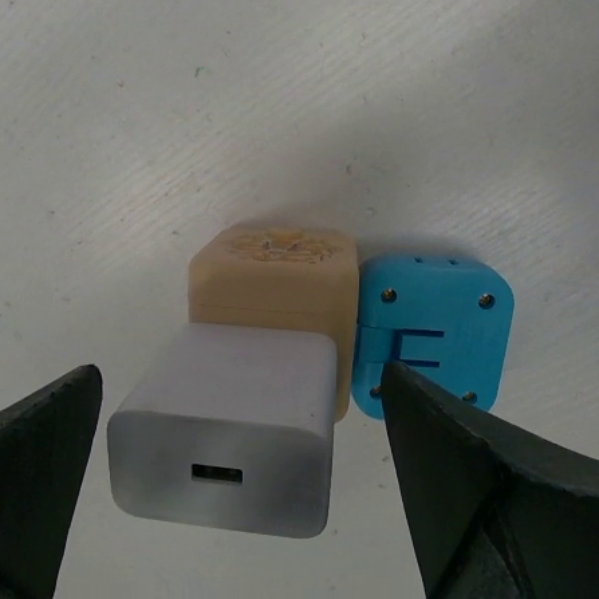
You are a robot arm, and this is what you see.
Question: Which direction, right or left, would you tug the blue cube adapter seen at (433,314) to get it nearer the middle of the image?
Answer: Left.

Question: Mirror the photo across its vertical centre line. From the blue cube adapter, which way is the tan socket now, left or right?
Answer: Right.

